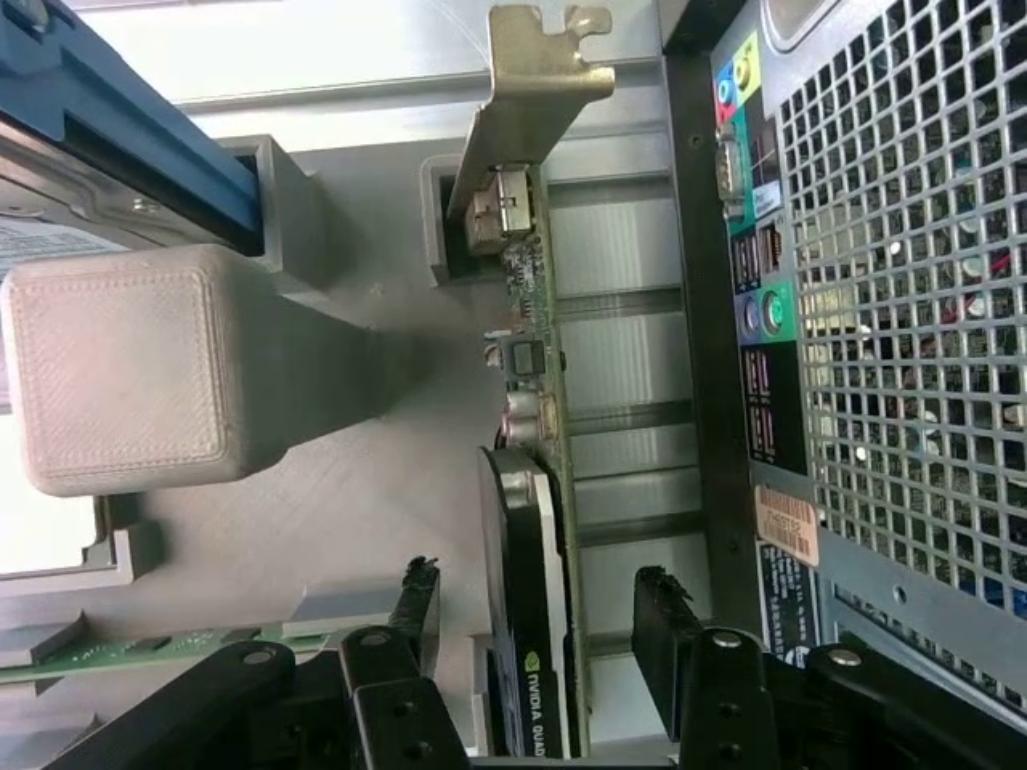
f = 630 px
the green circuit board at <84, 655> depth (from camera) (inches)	8
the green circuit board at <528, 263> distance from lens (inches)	6
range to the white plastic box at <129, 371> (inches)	3
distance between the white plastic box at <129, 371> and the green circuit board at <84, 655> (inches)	7
